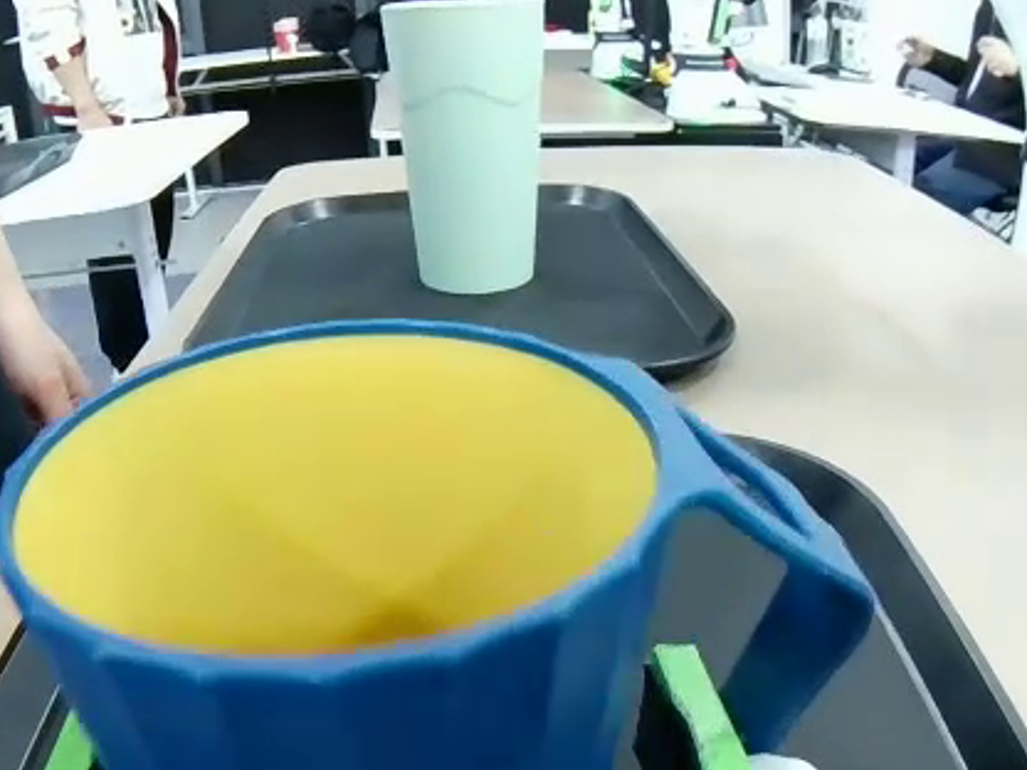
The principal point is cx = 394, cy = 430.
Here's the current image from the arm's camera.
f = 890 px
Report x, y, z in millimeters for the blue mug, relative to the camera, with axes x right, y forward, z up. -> (-7, 72, -25)
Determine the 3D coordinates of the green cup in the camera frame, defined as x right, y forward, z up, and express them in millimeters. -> (34, 417, 188)
